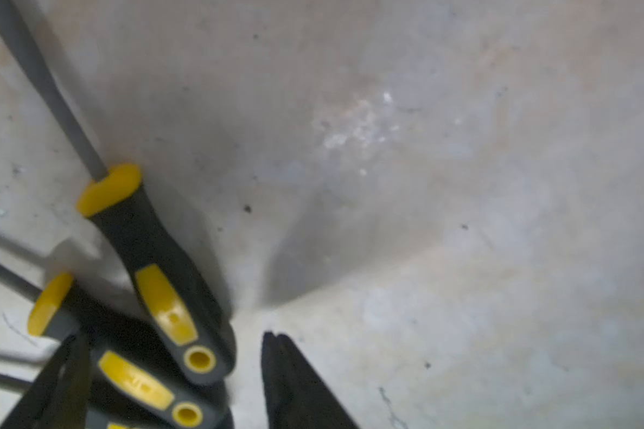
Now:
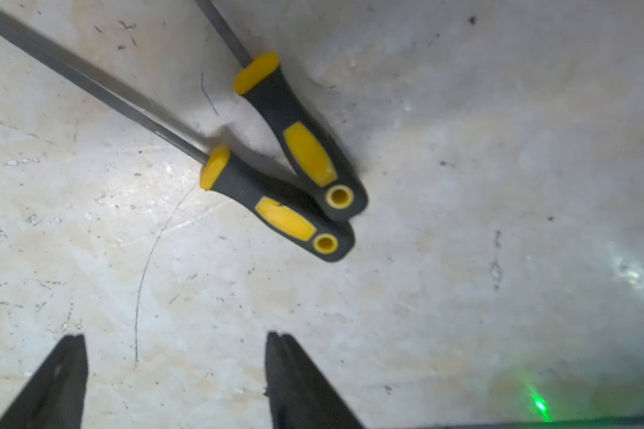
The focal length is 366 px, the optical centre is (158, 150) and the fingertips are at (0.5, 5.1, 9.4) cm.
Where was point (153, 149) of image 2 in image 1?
out of view
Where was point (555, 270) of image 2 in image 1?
[458, 410]
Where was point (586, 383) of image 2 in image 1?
out of view
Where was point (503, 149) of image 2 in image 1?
[343, 314]
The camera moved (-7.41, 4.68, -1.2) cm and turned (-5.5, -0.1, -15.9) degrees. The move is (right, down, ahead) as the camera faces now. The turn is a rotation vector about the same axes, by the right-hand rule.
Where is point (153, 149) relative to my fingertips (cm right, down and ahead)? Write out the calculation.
Same point in image 1: out of view, so can't triangulate
Depth ≈ 14.5 cm
Right of the camera = (x - centre x) × depth / focal length = (153 - 158) × 14.5 / 366 = -0.2 cm
Down from the camera = (y - centre y) × depth / focal length = (149 - 150) × 14.5 / 366 = 0.0 cm
Offset = (right, down, depth) - fingertips = (-0.2, 0.0, 14.5) - (0.5, 5.1, 9.4) = (-0.7, -5.1, 5.1) cm
Is that point where the fingertips would close? no
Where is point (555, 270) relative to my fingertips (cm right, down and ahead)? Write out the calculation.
Same point in image 1: (458, 410)
Lens distortion: small
Without the rotation = (458, 410) rotated by (5.5, 0.1, 15.9) degrees = (366, 426)
Parallax in x = 366 - 555 = -189 px
Pixels from centre = 366 - 158 = 208 px
Depth = (focal length × move right - pixels from centre × move ahead) / parallax = (366 × (-7.41) - 208 × (-1.2)) / (-189) = (-2712.06 - (-249.6)) / (-189) = -2462.46 / (-189) = 13.0 cm
Right of the camera ≈ 14.1 cm
Down from the camera ≈ 4.0 cm
Offset = (right, down, depth) - fingertips = (14.1, 4.0, 13.0) - (0.5, 5.1, 9.4) = (13.6, -1.1, 3.6) cm
Is that point where the fingertips would close? no
